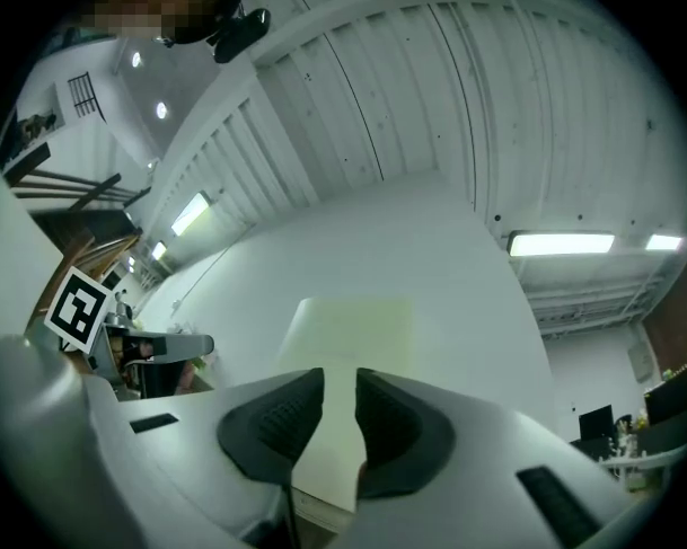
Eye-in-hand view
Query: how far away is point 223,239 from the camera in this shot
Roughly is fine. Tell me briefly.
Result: Close to 2.2 metres.
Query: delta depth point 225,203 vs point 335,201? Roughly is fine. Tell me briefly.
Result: Approximately 0.5 metres.
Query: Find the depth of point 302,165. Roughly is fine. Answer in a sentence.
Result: That's 1.2 metres.
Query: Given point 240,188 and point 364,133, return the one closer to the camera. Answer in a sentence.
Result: Point 364,133 is nearer.
